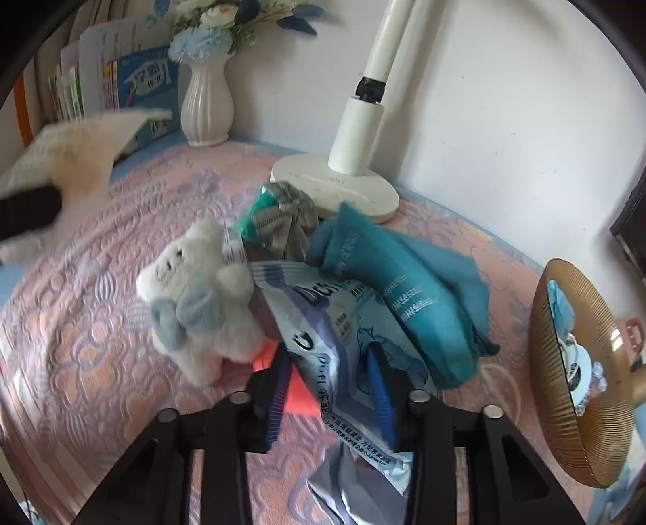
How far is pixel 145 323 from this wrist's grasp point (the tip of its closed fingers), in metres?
0.14

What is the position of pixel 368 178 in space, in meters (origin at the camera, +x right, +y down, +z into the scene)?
(0.056, -0.140, 0.300)

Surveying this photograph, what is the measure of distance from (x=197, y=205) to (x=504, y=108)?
15.73 inches

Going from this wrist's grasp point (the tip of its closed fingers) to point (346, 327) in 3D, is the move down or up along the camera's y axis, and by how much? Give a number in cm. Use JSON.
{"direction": "up", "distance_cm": 1.8}

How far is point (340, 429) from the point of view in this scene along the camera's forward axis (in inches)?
3.84

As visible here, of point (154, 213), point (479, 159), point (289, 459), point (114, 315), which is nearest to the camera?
point (289, 459)

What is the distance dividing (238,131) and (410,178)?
315mm

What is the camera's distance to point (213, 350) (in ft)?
0.40

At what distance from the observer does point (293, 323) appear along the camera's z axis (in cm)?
10.1

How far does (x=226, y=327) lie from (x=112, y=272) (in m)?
0.15

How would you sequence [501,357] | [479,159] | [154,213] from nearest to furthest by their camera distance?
[501,357]
[154,213]
[479,159]

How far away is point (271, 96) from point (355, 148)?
7.47 inches

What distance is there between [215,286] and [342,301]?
0.07 metres

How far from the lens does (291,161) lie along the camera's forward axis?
11.20 inches

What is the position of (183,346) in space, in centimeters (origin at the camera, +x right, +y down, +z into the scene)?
(-7.9, 3.4, 11.9)

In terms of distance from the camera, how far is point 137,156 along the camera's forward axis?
308mm

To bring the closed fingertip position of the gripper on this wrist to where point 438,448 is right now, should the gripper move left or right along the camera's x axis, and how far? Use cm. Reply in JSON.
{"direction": "right", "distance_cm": 2.9}

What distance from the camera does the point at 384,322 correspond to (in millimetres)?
116

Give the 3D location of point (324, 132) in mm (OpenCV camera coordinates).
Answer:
(-1, -236, 331)

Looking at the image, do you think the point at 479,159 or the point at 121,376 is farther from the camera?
the point at 479,159

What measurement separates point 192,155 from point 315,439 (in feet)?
1.24

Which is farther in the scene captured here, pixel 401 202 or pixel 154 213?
pixel 401 202

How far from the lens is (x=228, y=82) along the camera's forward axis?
29.7 cm

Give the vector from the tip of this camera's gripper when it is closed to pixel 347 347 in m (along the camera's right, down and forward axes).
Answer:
(0.008, -0.010, -0.027)

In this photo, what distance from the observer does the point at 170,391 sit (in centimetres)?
12.7

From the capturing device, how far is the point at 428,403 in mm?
70

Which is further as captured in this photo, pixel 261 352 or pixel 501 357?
pixel 501 357
